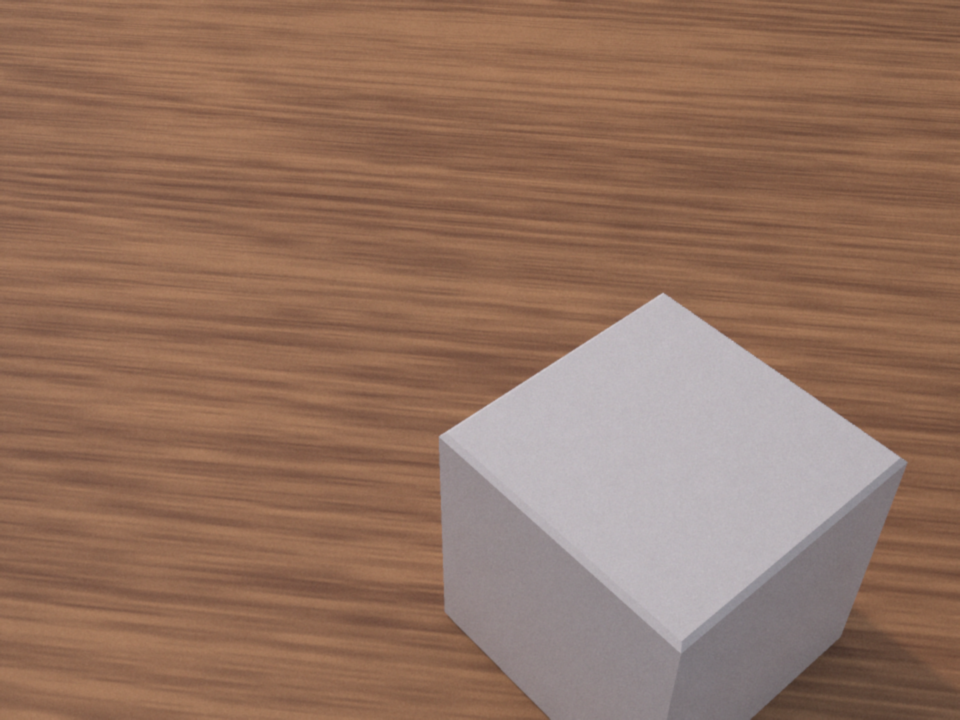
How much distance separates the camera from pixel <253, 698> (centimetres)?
22.0
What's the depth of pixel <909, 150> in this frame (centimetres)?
33.7
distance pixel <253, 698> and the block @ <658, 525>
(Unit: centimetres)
8.5
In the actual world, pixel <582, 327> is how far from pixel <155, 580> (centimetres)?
11.2
